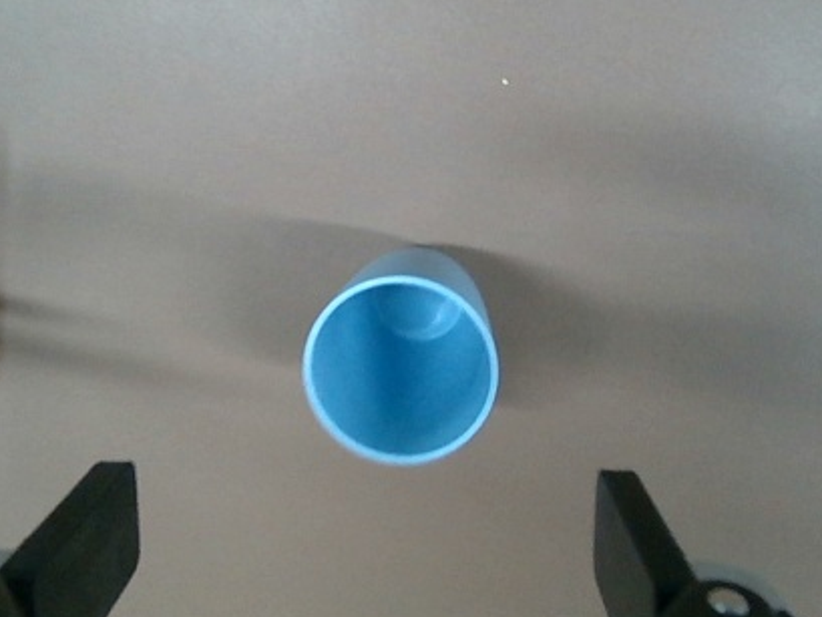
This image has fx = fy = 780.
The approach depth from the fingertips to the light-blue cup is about 23.2 cm.
